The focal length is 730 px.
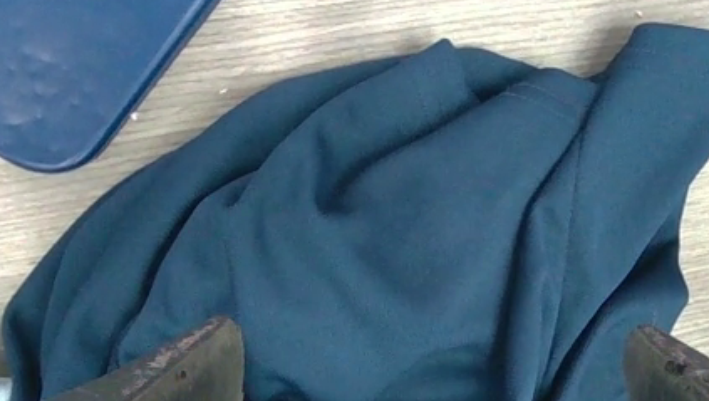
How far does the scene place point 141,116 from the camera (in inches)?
12.05

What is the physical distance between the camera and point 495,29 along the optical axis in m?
0.318

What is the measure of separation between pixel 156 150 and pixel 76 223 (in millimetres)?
43

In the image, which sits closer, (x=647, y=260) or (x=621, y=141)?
(x=621, y=141)

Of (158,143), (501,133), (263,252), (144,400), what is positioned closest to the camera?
(144,400)

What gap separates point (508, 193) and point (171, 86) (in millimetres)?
143

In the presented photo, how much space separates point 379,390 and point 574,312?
0.306 feet

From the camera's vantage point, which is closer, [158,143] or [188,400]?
[188,400]

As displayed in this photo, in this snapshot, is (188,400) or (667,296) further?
(667,296)

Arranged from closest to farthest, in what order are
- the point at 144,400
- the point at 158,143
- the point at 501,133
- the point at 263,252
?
the point at 144,400, the point at 263,252, the point at 501,133, the point at 158,143

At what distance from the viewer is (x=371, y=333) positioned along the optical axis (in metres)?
0.270

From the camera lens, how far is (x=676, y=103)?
302 mm

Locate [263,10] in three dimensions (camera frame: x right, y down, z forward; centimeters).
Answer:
(-3.5, -7.7, 30.7)

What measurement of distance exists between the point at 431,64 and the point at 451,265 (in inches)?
3.15

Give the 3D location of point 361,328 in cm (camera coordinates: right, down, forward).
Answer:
(0.3, 4.7, 26.9)

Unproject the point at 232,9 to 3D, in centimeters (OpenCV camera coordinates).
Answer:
(-4.8, -7.6, 30.5)

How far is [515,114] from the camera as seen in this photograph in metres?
0.288

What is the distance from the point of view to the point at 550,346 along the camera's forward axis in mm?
312

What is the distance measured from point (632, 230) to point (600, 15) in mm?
99

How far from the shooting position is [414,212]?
0.907 ft

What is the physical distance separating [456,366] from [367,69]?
0.417 feet

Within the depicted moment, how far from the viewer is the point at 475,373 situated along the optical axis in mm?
292

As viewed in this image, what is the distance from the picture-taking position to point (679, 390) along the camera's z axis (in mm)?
107
